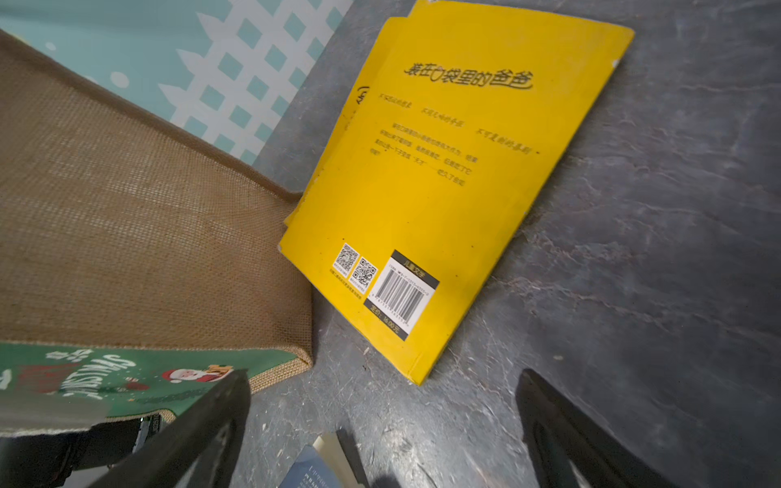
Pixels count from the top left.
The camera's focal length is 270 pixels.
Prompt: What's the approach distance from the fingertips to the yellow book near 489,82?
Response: Approximately 12.5cm.

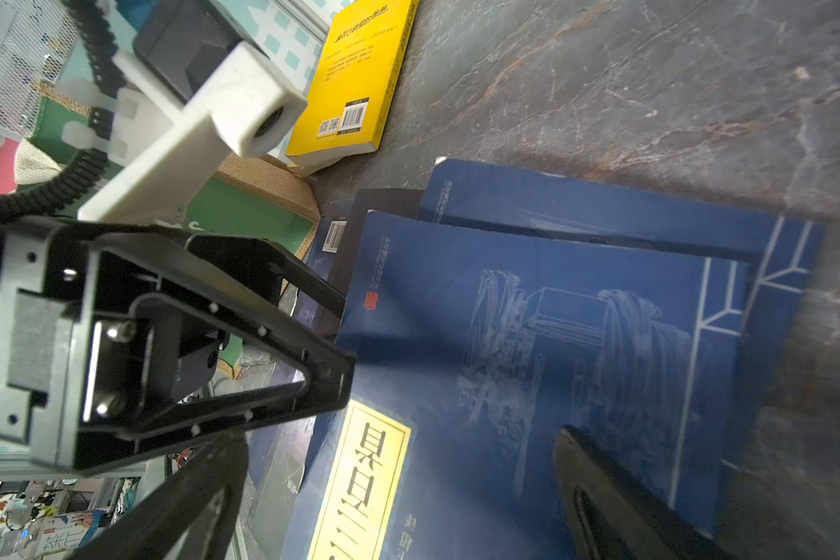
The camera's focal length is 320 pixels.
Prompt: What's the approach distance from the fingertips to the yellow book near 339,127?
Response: Approximately 31.4cm.

